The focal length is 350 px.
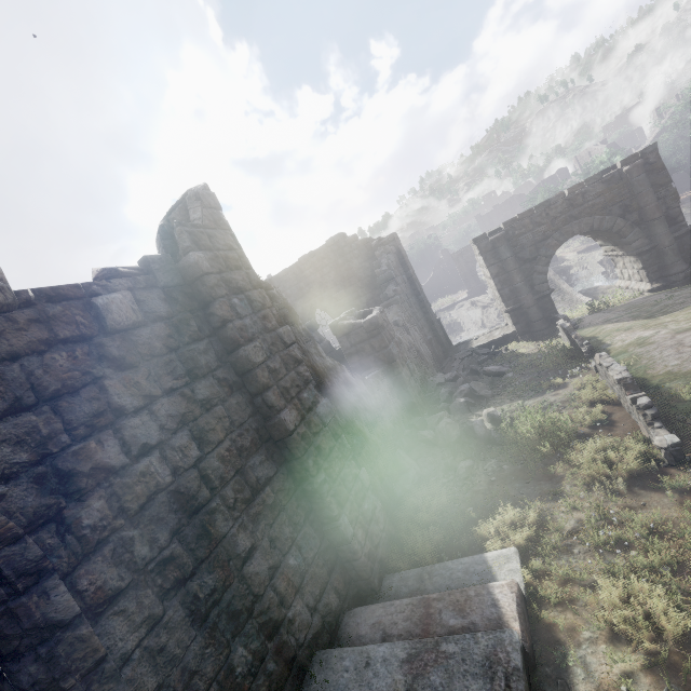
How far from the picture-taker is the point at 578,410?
24.2 feet

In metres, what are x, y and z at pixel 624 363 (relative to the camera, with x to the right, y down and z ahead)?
(7.15, 0.46, 8.85)

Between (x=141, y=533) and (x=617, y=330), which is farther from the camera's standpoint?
(x=617, y=330)

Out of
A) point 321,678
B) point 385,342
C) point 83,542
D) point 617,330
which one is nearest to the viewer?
point 83,542

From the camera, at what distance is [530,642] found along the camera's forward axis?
3.51 metres

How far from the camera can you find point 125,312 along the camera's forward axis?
12.2ft

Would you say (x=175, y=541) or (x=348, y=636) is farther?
(x=348, y=636)

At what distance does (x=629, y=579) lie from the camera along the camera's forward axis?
3824mm

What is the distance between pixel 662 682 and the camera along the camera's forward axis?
9.64 ft

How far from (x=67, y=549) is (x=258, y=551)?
6.58 feet

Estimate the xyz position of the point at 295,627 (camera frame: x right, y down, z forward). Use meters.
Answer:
(-0.59, 3.33, 4.08)

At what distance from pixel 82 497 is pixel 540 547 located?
17.3 feet

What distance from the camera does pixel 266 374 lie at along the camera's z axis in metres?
4.97

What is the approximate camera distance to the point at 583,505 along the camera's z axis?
200 inches

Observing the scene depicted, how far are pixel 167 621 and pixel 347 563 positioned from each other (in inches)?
110

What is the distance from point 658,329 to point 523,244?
25.6ft

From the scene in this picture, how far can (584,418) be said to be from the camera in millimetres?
7145

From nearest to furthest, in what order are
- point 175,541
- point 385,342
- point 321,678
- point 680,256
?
point 175,541 → point 321,678 → point 385,342 → point 680,256

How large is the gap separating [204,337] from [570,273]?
43839 mm

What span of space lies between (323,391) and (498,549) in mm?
3738

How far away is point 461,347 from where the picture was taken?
19219 millimetres

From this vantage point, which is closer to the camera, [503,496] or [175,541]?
[175,541]

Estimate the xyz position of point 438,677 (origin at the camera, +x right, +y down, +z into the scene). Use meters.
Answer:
(0.87, 3.11, 3.24)
